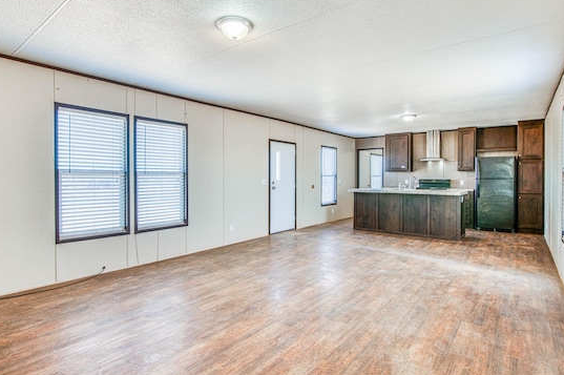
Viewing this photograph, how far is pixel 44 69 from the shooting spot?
3.73m

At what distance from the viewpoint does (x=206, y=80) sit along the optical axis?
166 inches

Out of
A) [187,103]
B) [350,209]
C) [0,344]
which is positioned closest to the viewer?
[0,344]

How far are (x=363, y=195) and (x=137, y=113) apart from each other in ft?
16.8

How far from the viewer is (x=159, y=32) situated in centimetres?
284

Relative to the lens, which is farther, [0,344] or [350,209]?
[350,209]

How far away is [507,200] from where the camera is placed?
6935mm

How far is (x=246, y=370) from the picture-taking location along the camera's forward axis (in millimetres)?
2124

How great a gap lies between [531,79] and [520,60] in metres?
0.90

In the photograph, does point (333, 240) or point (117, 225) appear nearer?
point (117, 225)

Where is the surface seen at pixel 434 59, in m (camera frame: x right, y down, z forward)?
(1.64, -1.38, 3.37)

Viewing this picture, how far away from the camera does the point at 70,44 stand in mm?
3127

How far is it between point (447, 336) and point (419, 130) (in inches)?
272

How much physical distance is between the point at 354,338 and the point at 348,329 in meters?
0.16

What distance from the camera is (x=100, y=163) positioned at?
420 cm

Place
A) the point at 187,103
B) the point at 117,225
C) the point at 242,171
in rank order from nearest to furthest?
the point at 117,225 < the point at 187,103 < the point at 242,171

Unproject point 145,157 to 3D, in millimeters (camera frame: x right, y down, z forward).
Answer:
(-1998, -449, 4711)

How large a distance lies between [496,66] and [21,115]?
535cm

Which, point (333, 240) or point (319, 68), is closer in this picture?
point (319, 68)

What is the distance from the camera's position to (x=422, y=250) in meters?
5.43

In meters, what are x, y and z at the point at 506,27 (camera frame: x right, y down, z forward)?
(1.91, -1.36, 2.64)

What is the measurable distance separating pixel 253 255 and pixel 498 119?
5.91 meters

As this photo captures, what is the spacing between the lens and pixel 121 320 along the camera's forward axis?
2887mm
